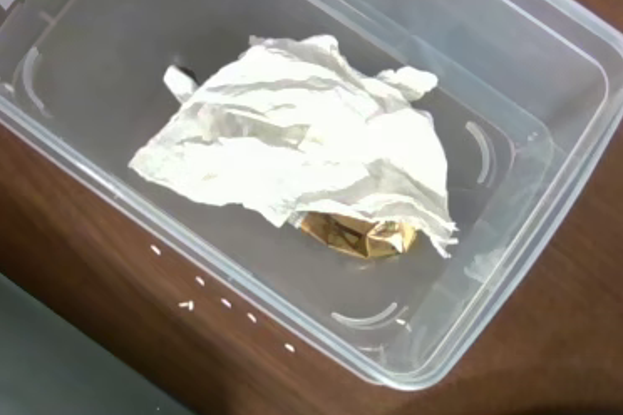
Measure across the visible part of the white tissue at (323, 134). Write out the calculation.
Actual span ≈ 14.7 cm
Edge pixels: (180, 108), (444, 156)
Span in pixels = sqrt((444 - 180)^2 + (156 - 108)^2) = 268 px
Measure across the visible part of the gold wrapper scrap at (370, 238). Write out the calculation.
Actual span ≈ 6.0 cm
Edge pixels: (303, 230), (410, 244)
Span in pixels = sqrt((410 - 303)^2 + (244 - 230)^2) = 108 px
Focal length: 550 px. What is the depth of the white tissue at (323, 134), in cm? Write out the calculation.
Distance from the camera = focal length * actual span / span in pixels = 550 * 14.7 / 268 = 30.2 cm
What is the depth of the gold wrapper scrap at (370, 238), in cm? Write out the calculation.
Distance from the camera = focal length * actual span / span in pixels = 550 * 6.0 / 108 = 30.6 cm
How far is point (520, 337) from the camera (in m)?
0.327
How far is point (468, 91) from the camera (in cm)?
34.0
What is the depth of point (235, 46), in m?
0.347
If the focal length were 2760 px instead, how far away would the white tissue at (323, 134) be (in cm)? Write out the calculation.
Distance from the camera = focal length * actual span / span in pixels = 2760 * 14.7 / 268 = 151.4 cm
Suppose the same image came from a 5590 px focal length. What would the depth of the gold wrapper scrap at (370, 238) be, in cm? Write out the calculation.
Distance from the camera = focal length * actual span / span in pixels = 5590 * 6.0 / 108 = 310.6 cm
